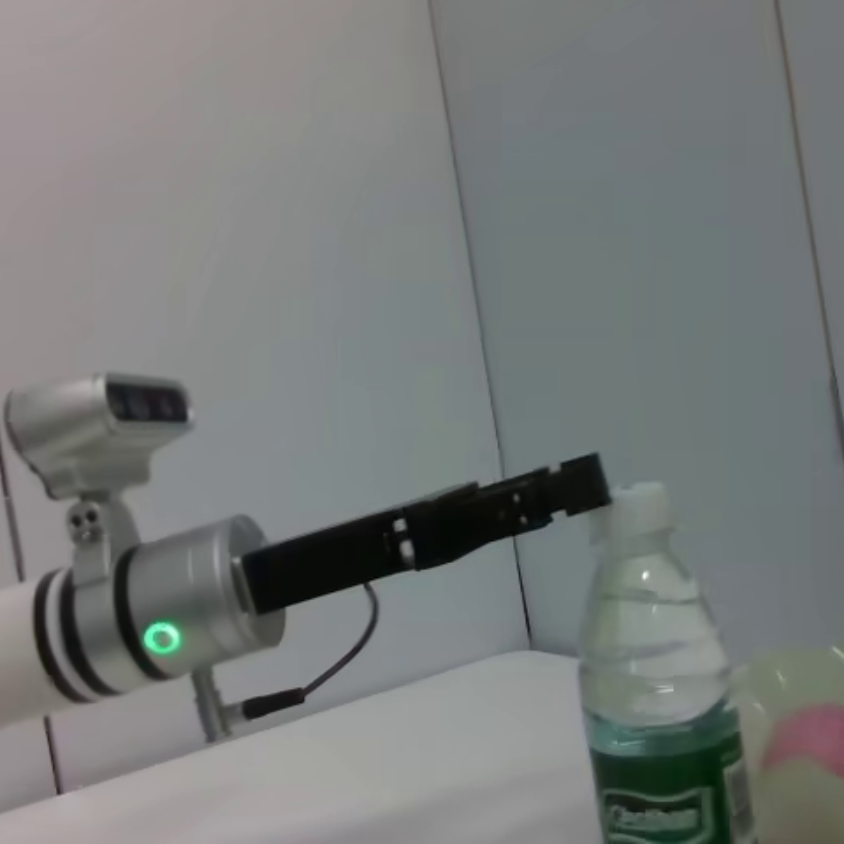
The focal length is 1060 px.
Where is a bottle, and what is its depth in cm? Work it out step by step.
Location: (658, 713)
Edge pixels: (580, 681), (724, 659)
Size in pixels = √((724 − 580)² + (681 − 659)²) = 146 px
Physical size ≈ 5.5 cm
Depth = focal length × physical size ÷ size in pixels = 1060 × 5.5 ÷ 146 = 39.9 cm
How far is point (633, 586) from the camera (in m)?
0.405
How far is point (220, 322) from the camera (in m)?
0.849
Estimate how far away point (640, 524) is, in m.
0.405
